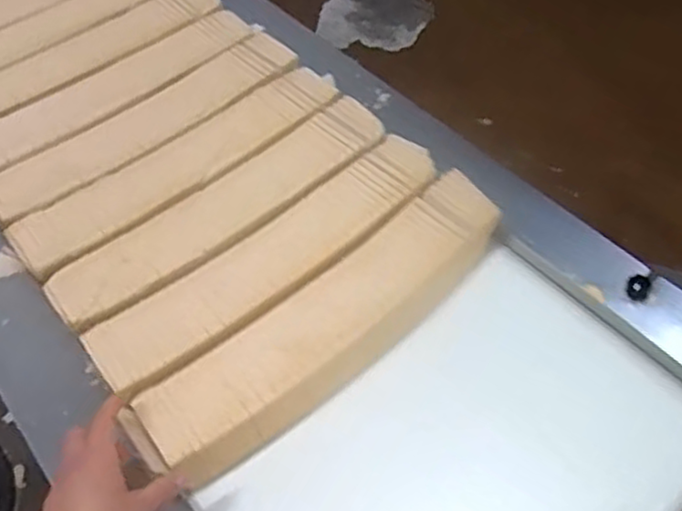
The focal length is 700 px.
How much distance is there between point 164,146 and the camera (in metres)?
0.811

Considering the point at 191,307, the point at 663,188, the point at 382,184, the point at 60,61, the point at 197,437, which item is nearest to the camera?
the point at 197,437

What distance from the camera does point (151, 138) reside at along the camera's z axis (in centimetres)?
81.9

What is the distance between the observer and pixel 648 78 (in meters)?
2.056

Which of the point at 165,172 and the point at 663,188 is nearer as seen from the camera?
the point at 165,172

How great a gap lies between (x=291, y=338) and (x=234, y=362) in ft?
0.178

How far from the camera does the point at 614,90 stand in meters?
2.102

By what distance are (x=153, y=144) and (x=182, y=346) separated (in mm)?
277

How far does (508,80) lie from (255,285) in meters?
1.744

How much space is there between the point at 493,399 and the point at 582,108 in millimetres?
1709

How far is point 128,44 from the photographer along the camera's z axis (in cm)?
94.0

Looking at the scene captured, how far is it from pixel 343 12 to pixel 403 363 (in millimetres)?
2022

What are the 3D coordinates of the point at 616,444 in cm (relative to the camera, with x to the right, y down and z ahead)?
(24.9, 17.1, 61.8)

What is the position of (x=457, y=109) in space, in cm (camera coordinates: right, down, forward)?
(35.9, -45.1, 214.0)

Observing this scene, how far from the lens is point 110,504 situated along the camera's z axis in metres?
0.498

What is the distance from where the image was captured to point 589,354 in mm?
668

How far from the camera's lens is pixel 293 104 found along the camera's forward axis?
838mm

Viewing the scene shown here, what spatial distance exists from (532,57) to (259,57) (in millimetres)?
1516

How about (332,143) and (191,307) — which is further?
(332,143)

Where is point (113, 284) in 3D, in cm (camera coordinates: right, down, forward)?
(-21.7, 2.8, 69.1)

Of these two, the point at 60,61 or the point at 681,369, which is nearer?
the point at 681,369

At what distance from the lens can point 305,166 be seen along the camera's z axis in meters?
0.766

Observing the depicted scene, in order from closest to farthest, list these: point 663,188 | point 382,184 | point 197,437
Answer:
point 197,437 < point 382,184 < point 663,188
